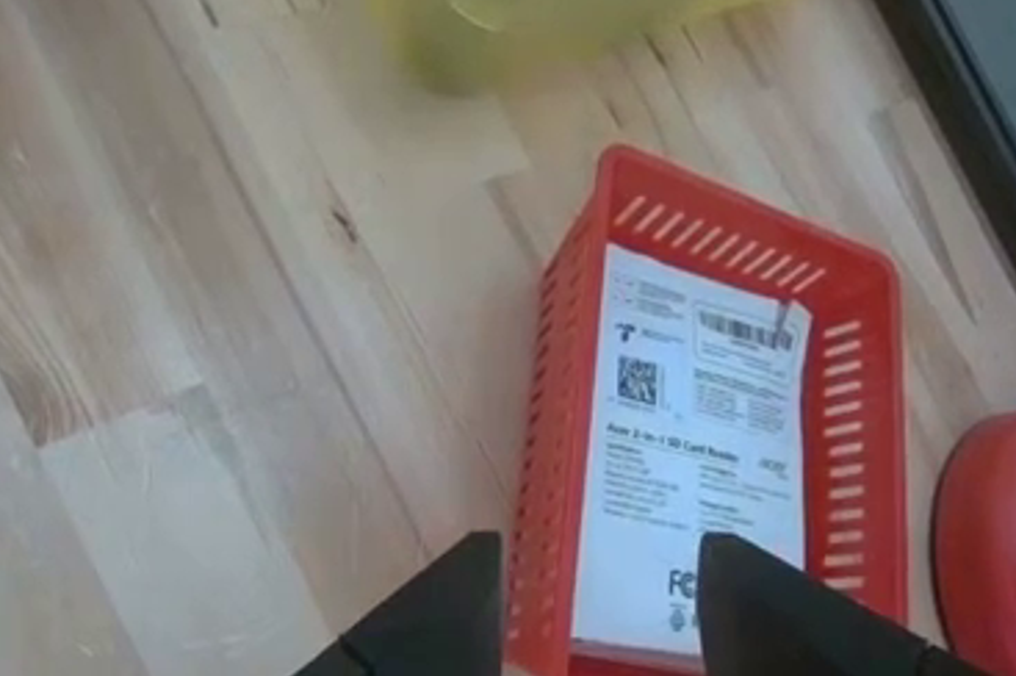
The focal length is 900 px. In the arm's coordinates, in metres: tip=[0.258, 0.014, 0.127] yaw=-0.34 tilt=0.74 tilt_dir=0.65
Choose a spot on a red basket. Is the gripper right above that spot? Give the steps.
Red basket: at (660, 211)
Going straight down, the gripper lands at: (311, 599)
Gap right in the image ≈ 0.089 m
Gap up in the image ≈ 0.113 m
Image right, in the arm's axes = (cos(yaw), sin(yaw)) = (cos(-0.34), sin(-0.34)) = (0.943, -0.333)
Image up, in the arm's axes = (-sin(yaw), cos(yaw)) = (0.333, 0.943)
Move = gap right × image right + gap up × image up = 0.089 × (0.943, -0.333) + 0.113 × (0.333, 0.943) = (0.122, 0.077) m
Target = tip + move = (0.258, 0.014) + (0.122, 0.077) = (0.380, 0.091) m
Length of the move = √(0.122² + 0.077²) = 0.144 m
Lined up (within 0.02 m)? 0.144 ≥ 0.02, so no
